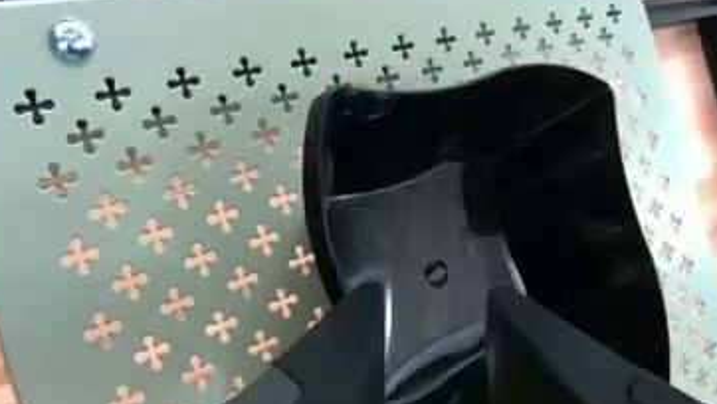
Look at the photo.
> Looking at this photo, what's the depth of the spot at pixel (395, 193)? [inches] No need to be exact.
6 inches
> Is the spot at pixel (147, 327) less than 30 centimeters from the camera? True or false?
True
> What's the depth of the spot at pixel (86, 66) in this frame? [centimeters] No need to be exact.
14 centimeters
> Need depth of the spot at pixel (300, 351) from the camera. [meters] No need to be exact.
0.08 meters
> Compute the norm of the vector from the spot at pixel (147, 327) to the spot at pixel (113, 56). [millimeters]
61 millimeters
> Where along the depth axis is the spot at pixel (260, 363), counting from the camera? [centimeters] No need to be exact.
15 centimeters
